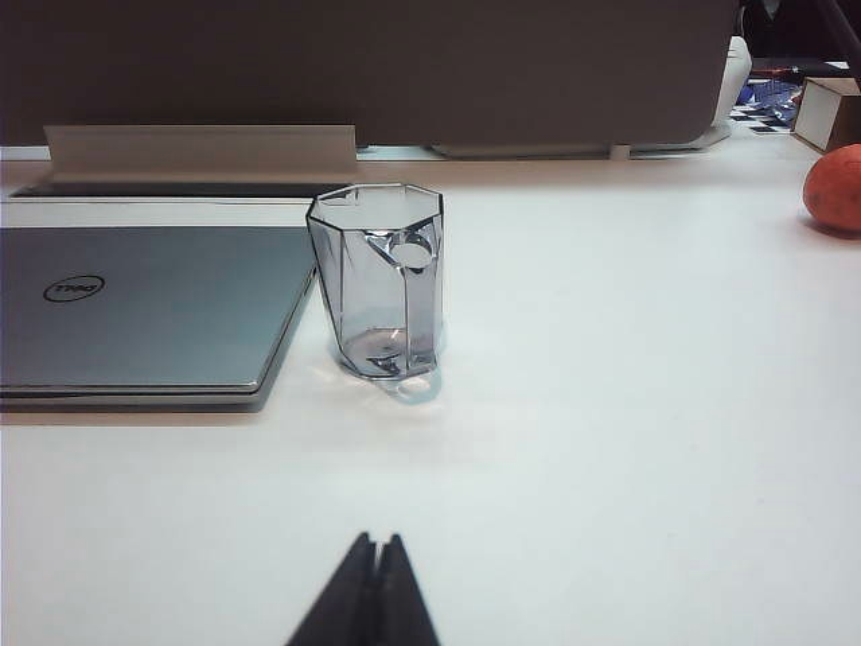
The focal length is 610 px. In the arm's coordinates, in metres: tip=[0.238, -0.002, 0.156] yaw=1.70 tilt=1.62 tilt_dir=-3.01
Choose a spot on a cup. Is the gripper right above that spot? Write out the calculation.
Cup: pixel (378, 281)
Where the gripper would land: below the picture
Error right in the picture ≈ -0.028 m
Error up in the picture ≈ 0.233 m
Picture right, in the arm's axes = (cos(yaw), sin(yaw)) = (cos(1.70), sin(1.70)) = (-0.129, 0.992)
Picture up, in the arm's axes = (-sin(yaw), cos(yaw)) = (-0.992, -0.129)
Move = error right × picture right + error up × picture up = -0.028 × (-0.129, 0.992) + 0.233 × (-0.992, -0.129) = (-0.228, -0.058) m
Goal = tip + move = (0.238, -0.002) + (-0.228, -0.058) = (0.010, -0.060) m
Length of the move = √((-0.228)² + (-0.058)²) = 0.235 m
Lined up (within 0.02 m)? 0.235 ≥ 0.02, so no
